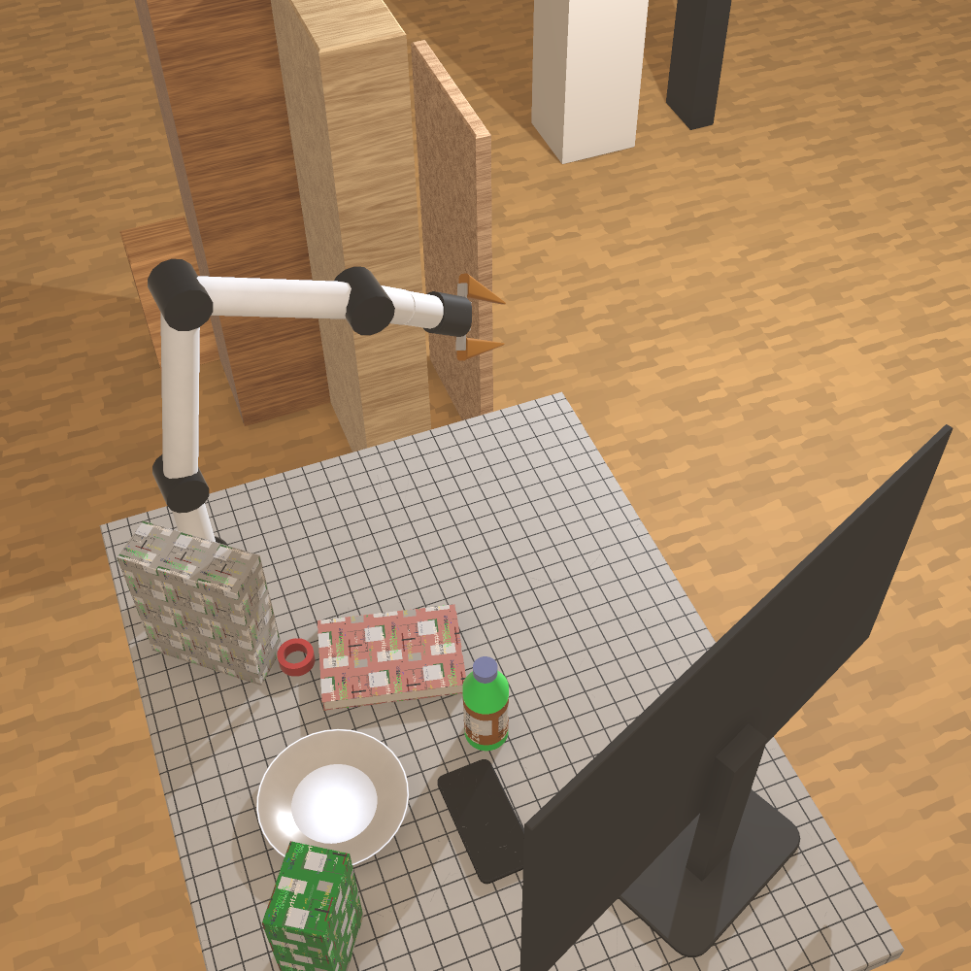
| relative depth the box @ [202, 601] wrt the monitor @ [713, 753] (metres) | 0.28 |
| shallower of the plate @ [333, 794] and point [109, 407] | plate @ [333, 794] |
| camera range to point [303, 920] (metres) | 1.26 |
